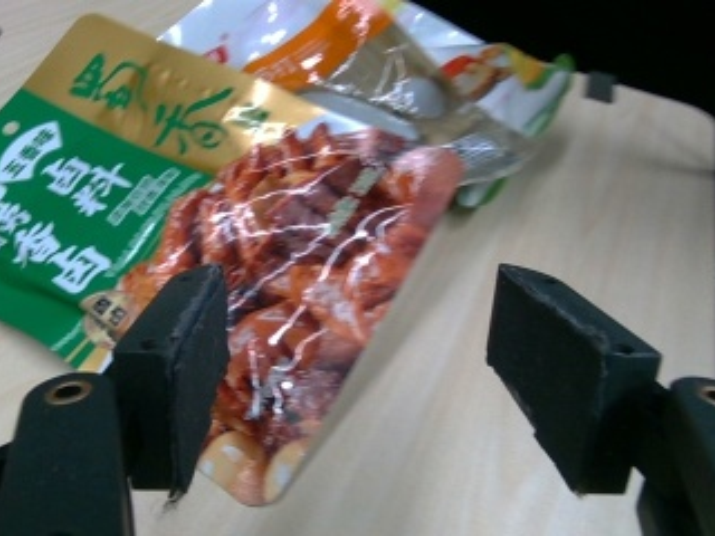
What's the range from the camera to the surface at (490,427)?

That's 0.190 m.

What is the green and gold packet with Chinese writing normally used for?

It is normally used to hold a food product, such as a seasoning or sauce, until it is needed.

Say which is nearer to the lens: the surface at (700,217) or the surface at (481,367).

Should be the surface at (481,367).

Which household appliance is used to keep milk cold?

A refrigerator

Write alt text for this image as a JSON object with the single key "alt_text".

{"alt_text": "Food packets on a light tabletop, seen between the two black jaws of a gripper"}

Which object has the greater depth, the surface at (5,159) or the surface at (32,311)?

The surface at (5,159), by depth.

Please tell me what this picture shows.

Two black gripper jaws are open above a pale wood-look surface where shiny, colourful food packets lie.

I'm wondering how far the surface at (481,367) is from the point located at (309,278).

~0.082 m

